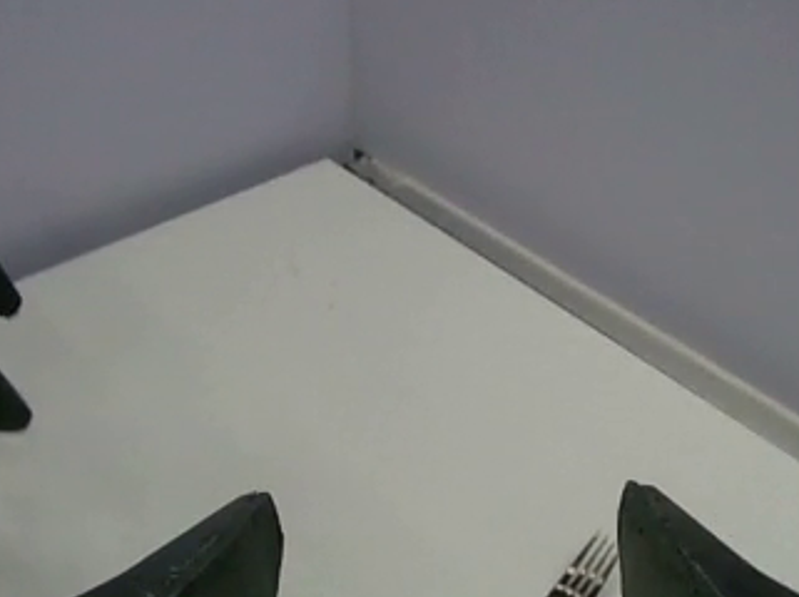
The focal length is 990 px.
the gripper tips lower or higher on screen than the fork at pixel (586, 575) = higher
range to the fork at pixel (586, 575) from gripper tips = 44 cm
